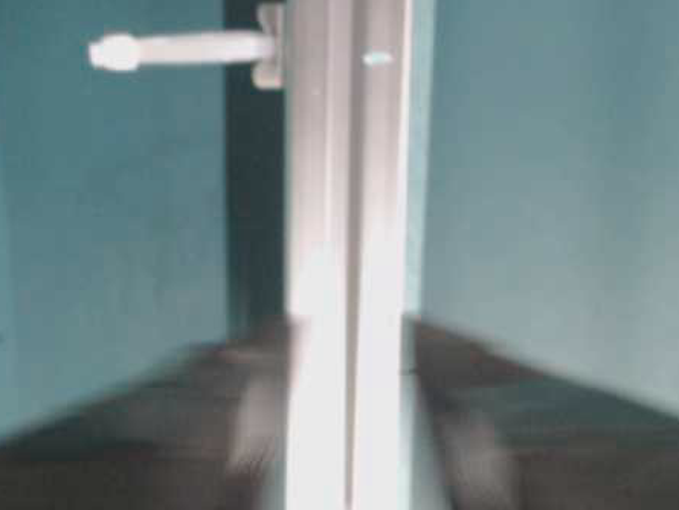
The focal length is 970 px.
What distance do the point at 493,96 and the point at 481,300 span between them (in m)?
0.062

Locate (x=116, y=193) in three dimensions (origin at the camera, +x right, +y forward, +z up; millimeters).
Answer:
(-68, 298, 19)

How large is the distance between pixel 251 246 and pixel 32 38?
3.48 inches

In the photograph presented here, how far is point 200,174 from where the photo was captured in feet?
0.972

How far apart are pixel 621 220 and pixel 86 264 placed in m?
0.164

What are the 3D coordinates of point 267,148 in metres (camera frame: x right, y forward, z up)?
(-0.021, 0.291, 0.032)

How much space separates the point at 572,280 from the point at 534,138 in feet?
0.148

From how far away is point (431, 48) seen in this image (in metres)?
0.284

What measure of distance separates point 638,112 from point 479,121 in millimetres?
46

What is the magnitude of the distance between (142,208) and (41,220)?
0.031 meters

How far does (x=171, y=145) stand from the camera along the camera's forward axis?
0.295m

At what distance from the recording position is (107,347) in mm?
307

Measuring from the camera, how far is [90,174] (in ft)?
0.975

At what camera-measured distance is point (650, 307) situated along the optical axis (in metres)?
0.296

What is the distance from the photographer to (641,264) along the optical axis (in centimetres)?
29.4

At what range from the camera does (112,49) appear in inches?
9.88

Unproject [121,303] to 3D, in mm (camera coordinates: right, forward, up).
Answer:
(-68, 304, -15)

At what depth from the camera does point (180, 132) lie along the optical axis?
0.294 meters
